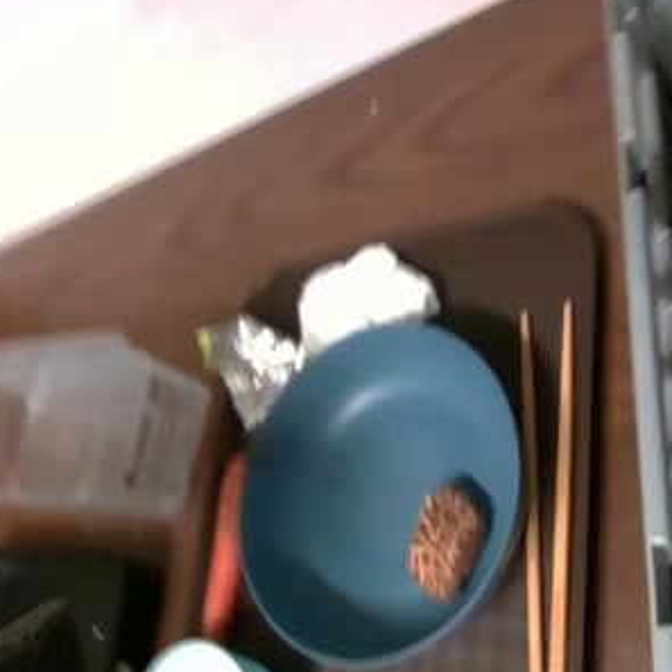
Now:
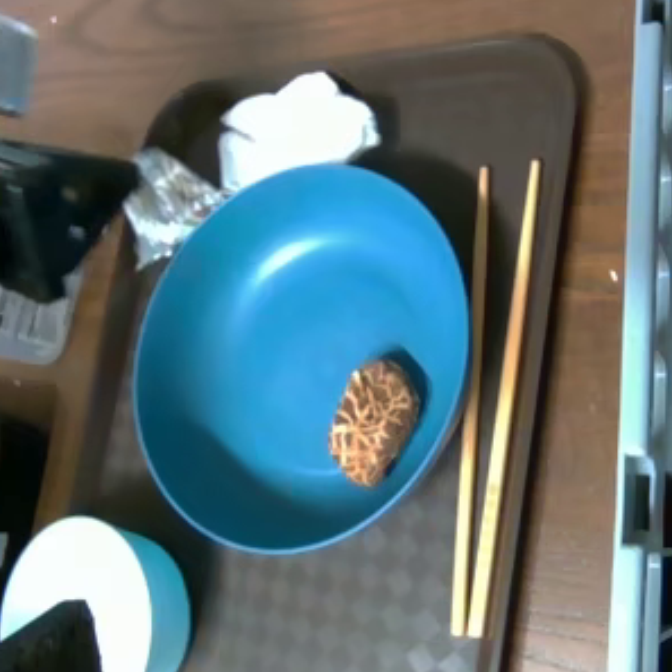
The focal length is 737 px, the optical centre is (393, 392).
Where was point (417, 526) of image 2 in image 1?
[493, 636]
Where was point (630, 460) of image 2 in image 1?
[659, 552]
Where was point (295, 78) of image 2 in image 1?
[360, 249]
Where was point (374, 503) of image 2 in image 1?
[451, 612]
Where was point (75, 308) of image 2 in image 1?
[194, 464]
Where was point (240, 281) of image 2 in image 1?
[323, 429]
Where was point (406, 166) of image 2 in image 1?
[457, 317]
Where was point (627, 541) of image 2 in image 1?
[663, 622]
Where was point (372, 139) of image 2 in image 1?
[427, 298]
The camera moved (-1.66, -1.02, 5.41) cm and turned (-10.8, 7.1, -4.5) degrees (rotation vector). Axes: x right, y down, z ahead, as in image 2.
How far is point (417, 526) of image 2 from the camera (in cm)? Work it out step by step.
Same point in image 1: (493, 636)
Lens distortion: small
Without the rotation = (493, 636) rotated by (10.8, -7.1, 4.5) degrees = (385, 491)
Shift in y = 491 - 526 = -35 px
Pixels from centre = 491 - 392 = 99 px
Depth = (focal length * move down - pixels from centre * move ahead) / shift = (737 * (-1.02) - 99 * 5.41) / (-35) = (-751.74 - 535.59) / (-35) = -1287.33 / (-35) = 36.8 cm
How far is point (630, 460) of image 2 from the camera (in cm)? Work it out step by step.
Same point in image 1: (659, 552)
Lens distortion: small
Without the rotation = (659, 552) rotated by (10.8, -7.1, 4.5) degrees = (547, 423)
Shift in x = 547 - 630 = -83 px
Pixels from centre = 547 - 393 = 154 px
Depth = (focal length * move right - pixels from centre * move ahead) / shift = (737 * (-1.66) - 154 * 5.41) / (-83) = (-1223.42 - 833.14) / (-83) = -2056.56 / (-83) = 24.8 cm
